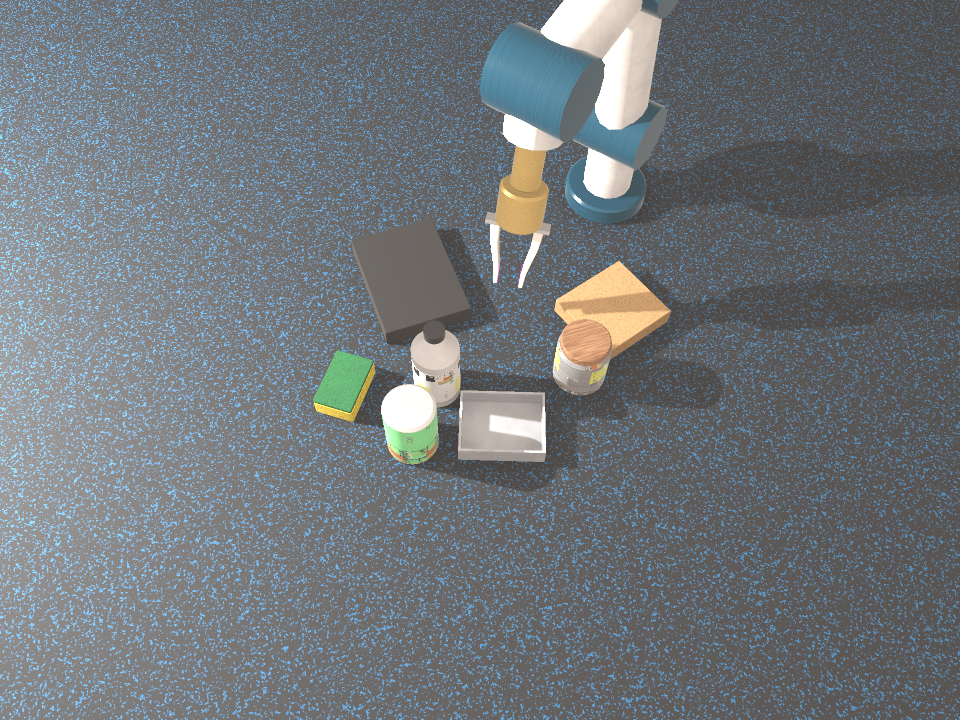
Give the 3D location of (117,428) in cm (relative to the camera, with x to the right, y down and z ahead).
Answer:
(-52.9, 10.0, 119.9)

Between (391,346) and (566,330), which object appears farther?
(391,346)

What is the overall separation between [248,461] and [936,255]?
1.168m

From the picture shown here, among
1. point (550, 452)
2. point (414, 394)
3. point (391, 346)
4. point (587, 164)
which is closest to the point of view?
point (414, 394)

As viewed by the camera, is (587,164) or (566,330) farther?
(587,164)

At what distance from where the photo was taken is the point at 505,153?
149.7 centimetres

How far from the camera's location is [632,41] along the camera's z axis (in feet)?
3.589

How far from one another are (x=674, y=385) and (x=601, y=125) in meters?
0.416

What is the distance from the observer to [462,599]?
107.8 centimetres

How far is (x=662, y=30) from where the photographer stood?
168.3cm

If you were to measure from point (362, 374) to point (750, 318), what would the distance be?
0.622 m

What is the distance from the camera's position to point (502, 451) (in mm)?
1156

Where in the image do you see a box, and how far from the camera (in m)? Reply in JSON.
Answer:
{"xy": [410, 279], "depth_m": 1.307}

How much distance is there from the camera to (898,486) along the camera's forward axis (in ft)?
3.839

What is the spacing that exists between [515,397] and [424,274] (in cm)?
25.8

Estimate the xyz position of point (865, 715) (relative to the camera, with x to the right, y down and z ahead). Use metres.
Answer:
(0.475, 0.438, 1.012)

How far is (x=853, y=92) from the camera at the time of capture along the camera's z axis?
1.595 meters

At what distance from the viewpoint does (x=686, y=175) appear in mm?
1475
